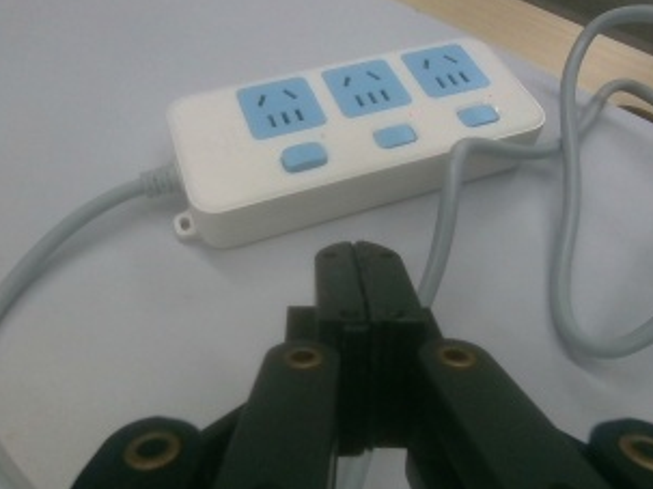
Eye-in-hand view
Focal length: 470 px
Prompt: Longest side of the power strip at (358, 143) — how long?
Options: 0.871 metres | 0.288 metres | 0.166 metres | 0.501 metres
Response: 0.166 metres

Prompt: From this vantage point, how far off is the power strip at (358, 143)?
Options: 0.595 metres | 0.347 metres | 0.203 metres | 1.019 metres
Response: 0.203 metres

